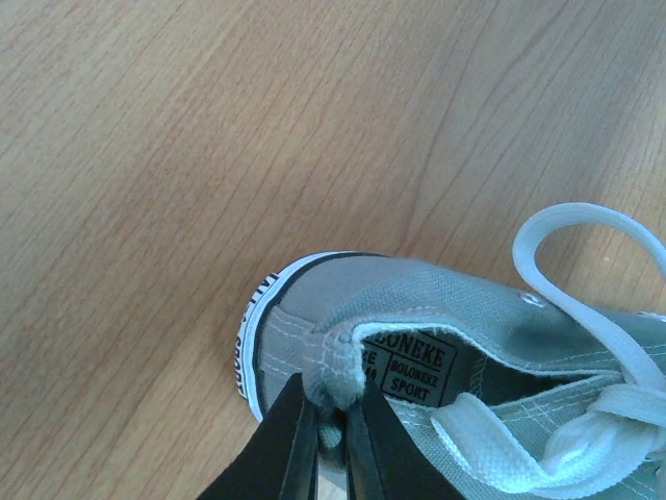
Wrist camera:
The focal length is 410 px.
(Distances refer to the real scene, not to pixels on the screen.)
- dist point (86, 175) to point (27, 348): 5.6 cm
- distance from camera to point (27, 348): 12.1 cm
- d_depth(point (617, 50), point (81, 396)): 8.9 cm
